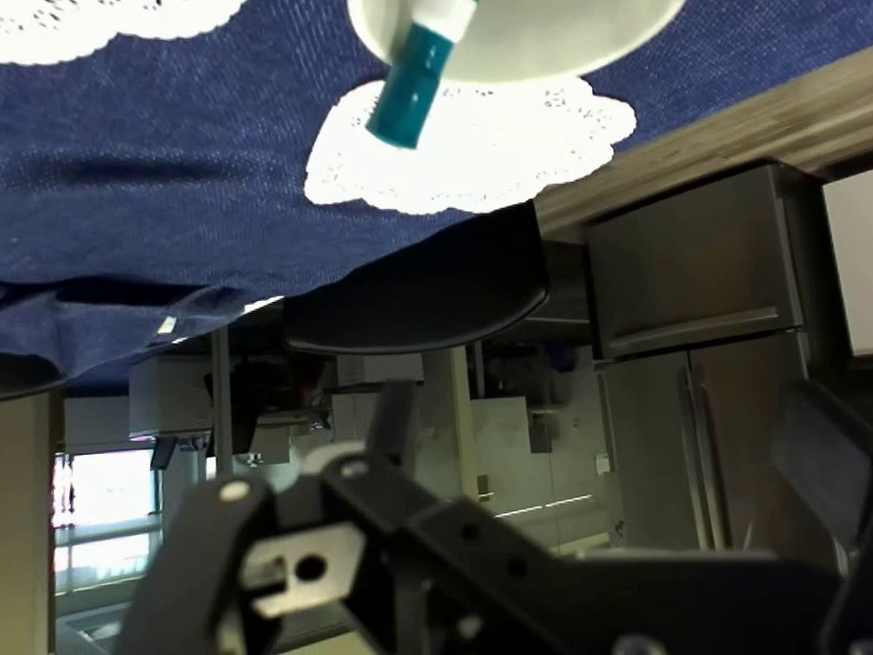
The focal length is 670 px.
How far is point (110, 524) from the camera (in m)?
5.75
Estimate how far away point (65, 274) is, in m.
0.72
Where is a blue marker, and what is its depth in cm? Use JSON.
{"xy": [404, 112], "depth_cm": 20.7}
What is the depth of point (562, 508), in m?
6.42
